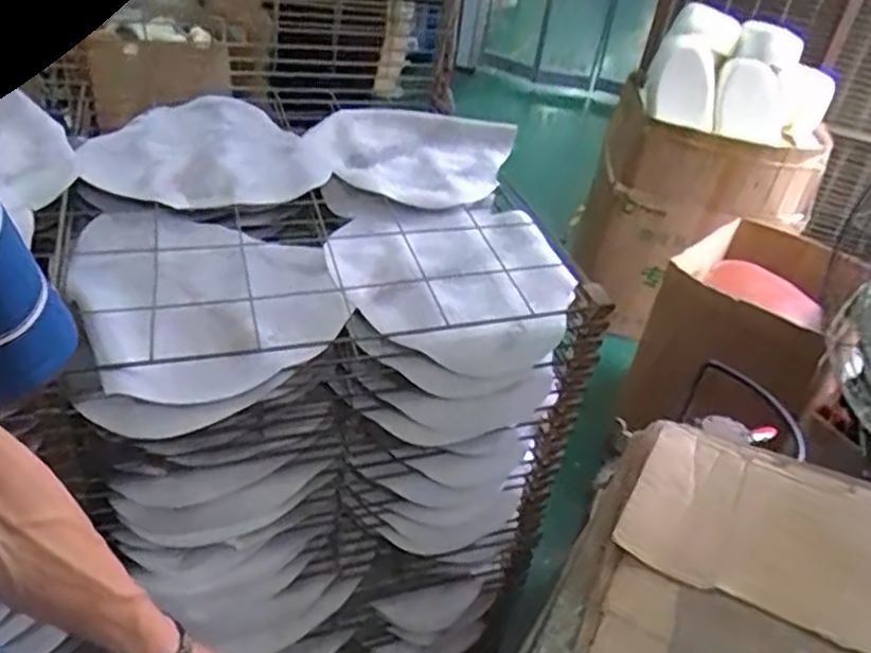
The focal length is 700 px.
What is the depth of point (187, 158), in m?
1.008
